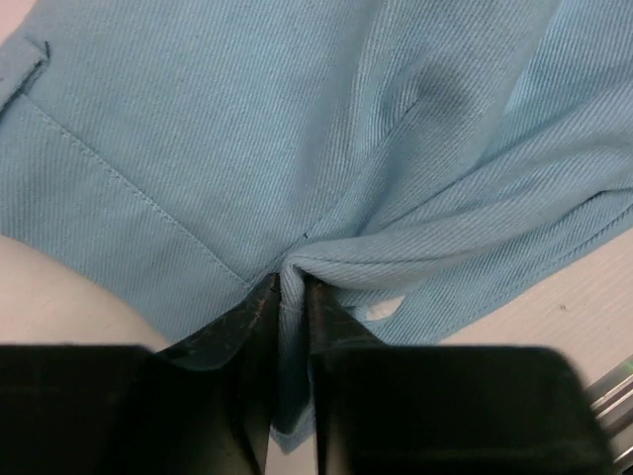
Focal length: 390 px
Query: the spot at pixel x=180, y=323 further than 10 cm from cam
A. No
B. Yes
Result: B
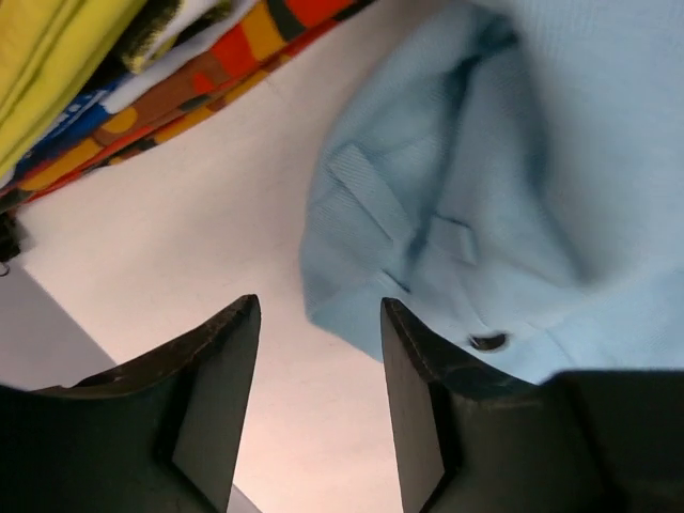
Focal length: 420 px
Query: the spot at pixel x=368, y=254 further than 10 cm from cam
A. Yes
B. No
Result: A
